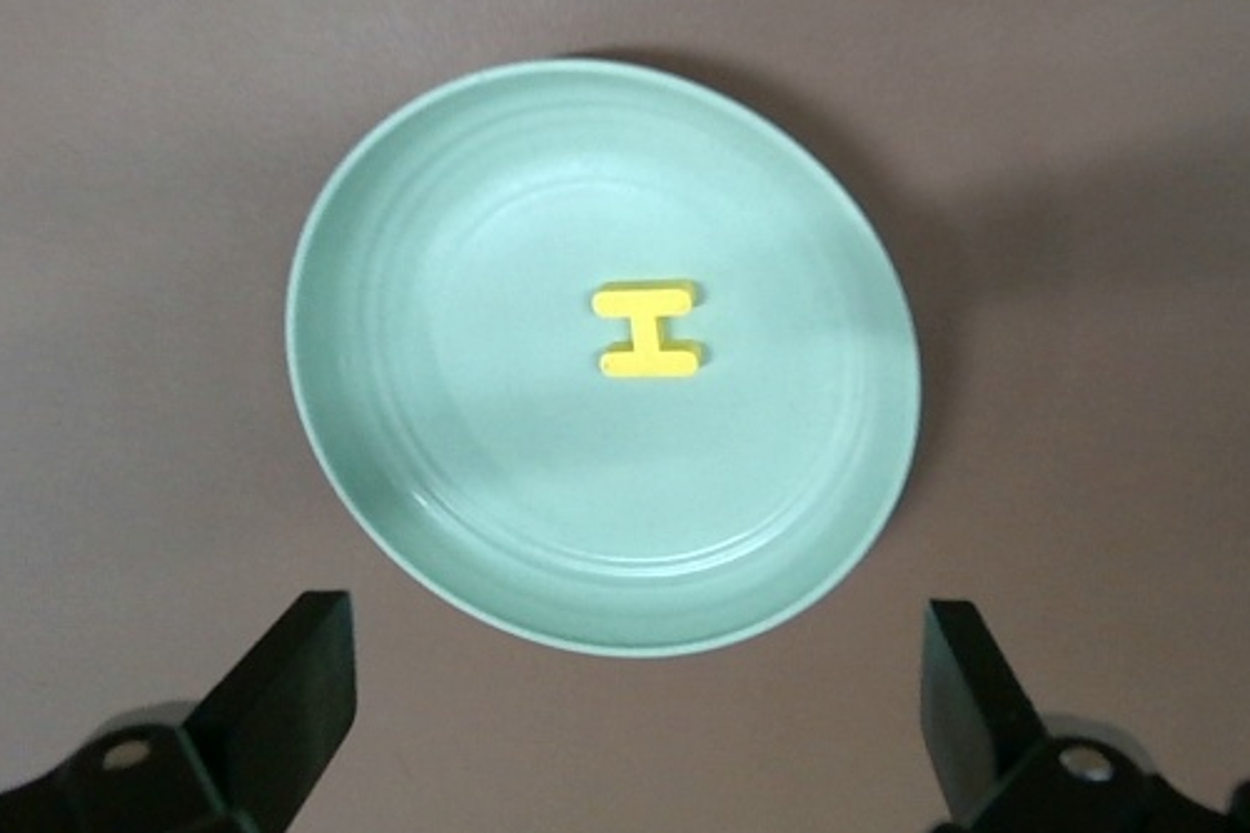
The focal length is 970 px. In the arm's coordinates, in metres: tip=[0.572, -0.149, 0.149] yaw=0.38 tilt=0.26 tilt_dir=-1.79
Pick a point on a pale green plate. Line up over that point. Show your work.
Pale green plate: at (420, 472)
Spot straight below the gripper: (738, 338)
Error right in the image ≈ -0.112 m
Error up in the image ≈ -0.054 m
Image right, in the arm's axes = (cos(yaw), sin(yaw)) = (cos(0.38), sin(0.38)) = (0.929, 0.371)
Image up, in the arm's axes = (-sin(yaw), cos(yaw)) = (-0.371, 0.929)
Move = error right * image right + error up * image up = -0.112 * (0.929, 0.371) + (-0.054) * (-0.371, 0.929) = (-0.084, -0.092) m
Target = tip + move = (0.572, -0.149) + (-0.084, -0.092) = (0.488, -0.241) m
Length of the move = sqrt((-0.084)^2 + (-0.092)^2) = 0.125 m
Lined up before moving (within 0.02 m)? 0.125 >= 0.02, so no
